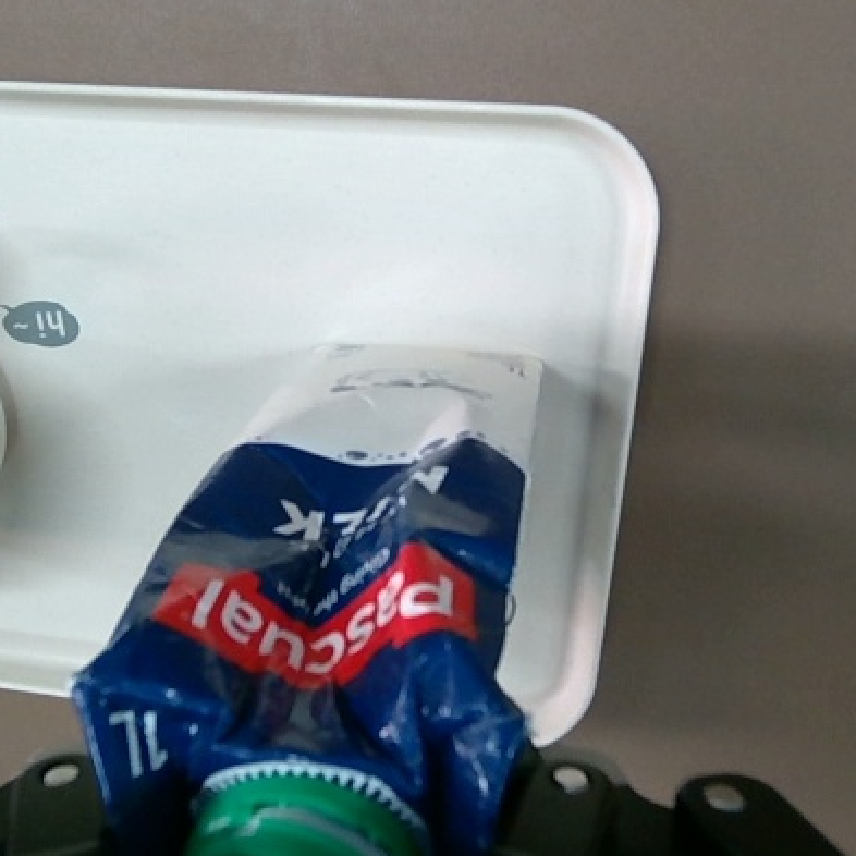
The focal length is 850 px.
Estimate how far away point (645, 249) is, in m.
0.255
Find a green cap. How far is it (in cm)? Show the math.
Location: (306, 850)
Endpoints: (188, 846), (419, 846)
Apparent span = 419 - 188 = 231 px
True span ≈ 2.6 cm
Distance = focal length × true span / apparent span = 850 × 2.6 / 231 = 9.6 cm
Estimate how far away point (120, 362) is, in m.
0.291
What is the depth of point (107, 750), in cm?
9.8
